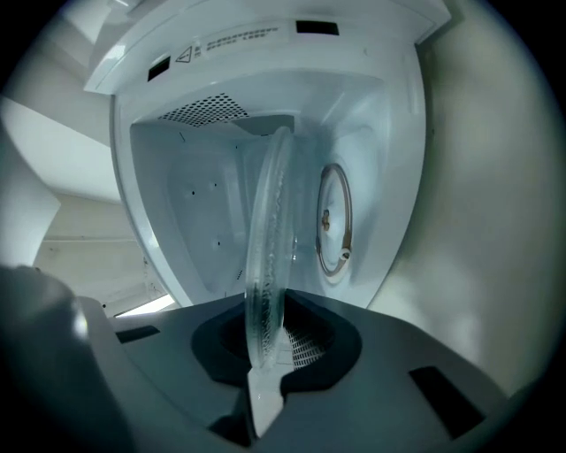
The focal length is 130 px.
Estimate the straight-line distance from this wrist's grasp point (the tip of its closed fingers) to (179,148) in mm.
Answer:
192

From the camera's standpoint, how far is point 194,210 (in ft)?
0.597

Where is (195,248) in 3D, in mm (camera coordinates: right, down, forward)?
(-137, 37, 187)

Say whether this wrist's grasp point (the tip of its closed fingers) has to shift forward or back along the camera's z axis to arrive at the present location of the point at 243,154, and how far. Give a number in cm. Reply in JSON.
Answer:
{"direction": "forward", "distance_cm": 13.0}

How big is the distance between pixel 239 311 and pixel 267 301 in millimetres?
18

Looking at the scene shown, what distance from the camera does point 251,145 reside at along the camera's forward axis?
0.228m

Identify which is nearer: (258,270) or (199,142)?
(258,270)

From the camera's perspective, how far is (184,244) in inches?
6.36

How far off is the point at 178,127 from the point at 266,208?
0.467ft

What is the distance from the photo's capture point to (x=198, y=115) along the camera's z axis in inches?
3.73

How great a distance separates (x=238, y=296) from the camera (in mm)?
85

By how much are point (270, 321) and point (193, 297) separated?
164mm

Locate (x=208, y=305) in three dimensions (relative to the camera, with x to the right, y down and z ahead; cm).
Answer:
(-4.7, 5.1, 7.0)

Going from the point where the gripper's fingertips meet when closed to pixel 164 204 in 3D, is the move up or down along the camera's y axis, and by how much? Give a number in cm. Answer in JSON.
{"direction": "up", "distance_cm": 7.6}

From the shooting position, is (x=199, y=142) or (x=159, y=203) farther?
(x=199, y=142)

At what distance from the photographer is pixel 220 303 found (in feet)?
0.249

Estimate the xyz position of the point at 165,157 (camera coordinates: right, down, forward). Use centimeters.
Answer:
(-13.1, -7.6, 11.1)

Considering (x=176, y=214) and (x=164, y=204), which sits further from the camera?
(x=176, y=214)

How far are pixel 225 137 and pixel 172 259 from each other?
0.200 metres

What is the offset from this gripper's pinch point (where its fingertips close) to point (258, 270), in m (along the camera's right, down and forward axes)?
(-0.007, -0.027, -0.034)

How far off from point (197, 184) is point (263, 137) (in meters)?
0.137

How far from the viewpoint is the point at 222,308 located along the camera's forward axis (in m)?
0.070

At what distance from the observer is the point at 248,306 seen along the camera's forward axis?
0.235 ft

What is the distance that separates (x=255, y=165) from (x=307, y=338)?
27.1 centimetres

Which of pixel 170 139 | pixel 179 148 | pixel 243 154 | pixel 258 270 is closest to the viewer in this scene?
pixel 258 270

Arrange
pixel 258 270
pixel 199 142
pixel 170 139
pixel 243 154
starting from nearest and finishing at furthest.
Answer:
pixel 258 270 → pixel 170 139 → pixel 199 142 → pixel 243 154

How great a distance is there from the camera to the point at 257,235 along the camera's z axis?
0.246 feet
